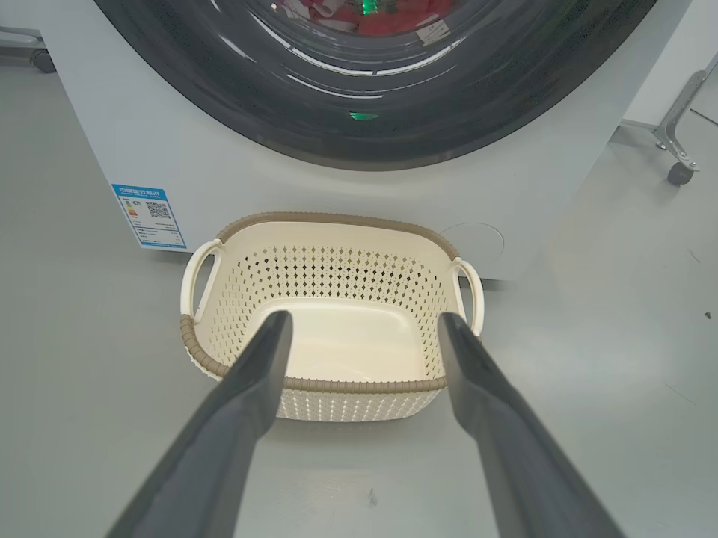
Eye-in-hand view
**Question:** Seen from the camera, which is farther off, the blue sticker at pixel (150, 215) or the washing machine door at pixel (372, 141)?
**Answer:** the blue sticker

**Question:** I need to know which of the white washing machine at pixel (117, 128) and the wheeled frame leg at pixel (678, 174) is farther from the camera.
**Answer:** the wheeled frame leg

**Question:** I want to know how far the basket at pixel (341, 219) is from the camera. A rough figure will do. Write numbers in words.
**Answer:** forty-six centimetres

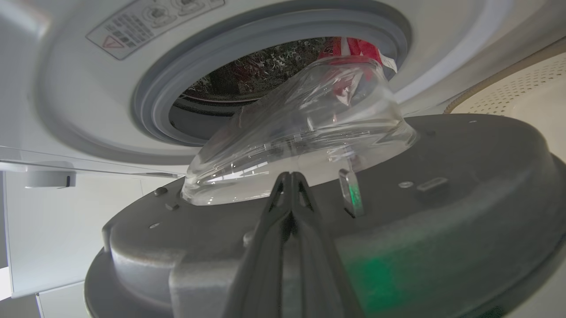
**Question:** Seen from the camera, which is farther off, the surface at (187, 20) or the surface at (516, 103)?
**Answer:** the surface at (516, 103)

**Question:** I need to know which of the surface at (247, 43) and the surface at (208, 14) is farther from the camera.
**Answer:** the surface at (247, 43)

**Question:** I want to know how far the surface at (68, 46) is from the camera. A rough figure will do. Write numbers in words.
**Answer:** twelve centimetres

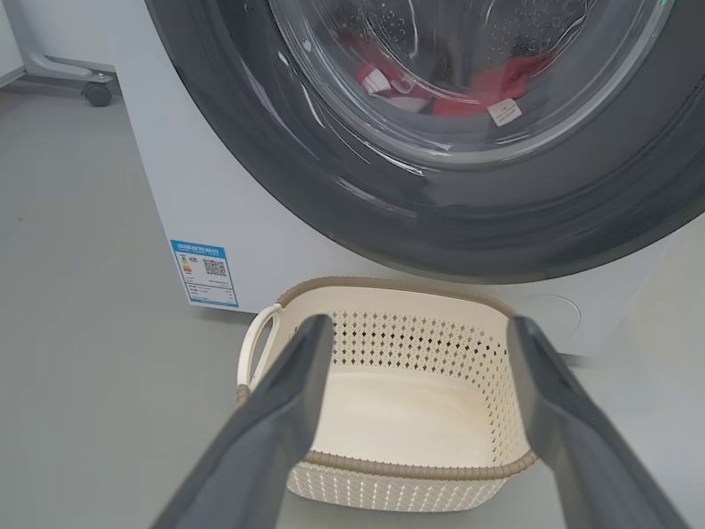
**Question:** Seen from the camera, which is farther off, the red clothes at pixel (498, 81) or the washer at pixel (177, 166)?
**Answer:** the washer

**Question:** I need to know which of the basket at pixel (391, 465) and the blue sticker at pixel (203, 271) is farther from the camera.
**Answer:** the blue sticker

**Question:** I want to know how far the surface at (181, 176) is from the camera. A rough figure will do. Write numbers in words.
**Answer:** fifty centimetres

